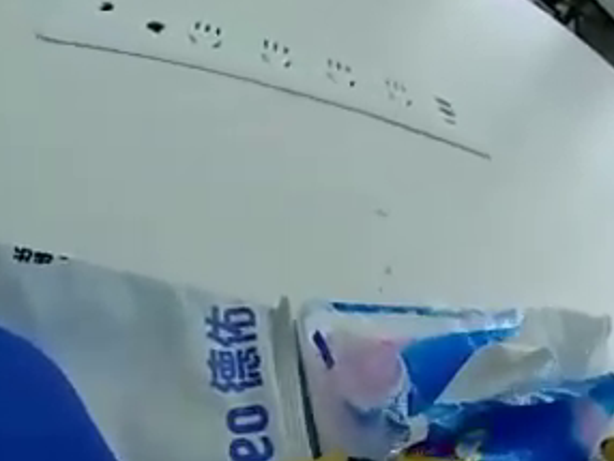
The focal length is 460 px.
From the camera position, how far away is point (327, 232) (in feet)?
0.640

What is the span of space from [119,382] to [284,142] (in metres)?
0.135

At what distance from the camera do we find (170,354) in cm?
12.6

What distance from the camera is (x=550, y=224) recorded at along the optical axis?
0.940ft

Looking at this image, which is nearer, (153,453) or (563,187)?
(153,453)

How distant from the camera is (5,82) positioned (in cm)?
16.5

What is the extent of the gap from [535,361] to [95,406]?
0.142 metres

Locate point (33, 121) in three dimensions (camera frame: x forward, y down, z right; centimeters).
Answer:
(16.2, -4.7, -11.5)

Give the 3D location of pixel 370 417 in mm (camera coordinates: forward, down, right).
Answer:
(115, 50, 16)

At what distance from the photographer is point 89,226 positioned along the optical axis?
5.91 inches

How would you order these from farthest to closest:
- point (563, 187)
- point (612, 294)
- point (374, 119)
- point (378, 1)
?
1. point (378, 1)
2. point (563, 187)
3. point (612, 294)
4. point (374, 119)

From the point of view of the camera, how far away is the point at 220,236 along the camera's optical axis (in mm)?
171

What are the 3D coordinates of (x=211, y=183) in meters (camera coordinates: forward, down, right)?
(0.183, -0.019, -0.039)

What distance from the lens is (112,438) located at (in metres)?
0.107

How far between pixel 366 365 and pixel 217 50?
0.186 m

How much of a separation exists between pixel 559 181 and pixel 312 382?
30.0cm

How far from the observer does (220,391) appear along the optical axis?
0.405ft

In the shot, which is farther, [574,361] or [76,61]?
[76,61]

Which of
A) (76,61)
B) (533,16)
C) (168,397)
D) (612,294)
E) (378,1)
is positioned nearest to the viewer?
(168,397)

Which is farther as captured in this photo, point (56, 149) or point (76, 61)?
point (76, 61)

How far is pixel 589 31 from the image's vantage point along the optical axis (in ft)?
6.376

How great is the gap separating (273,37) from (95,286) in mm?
194

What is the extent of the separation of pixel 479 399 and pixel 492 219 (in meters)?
0.154
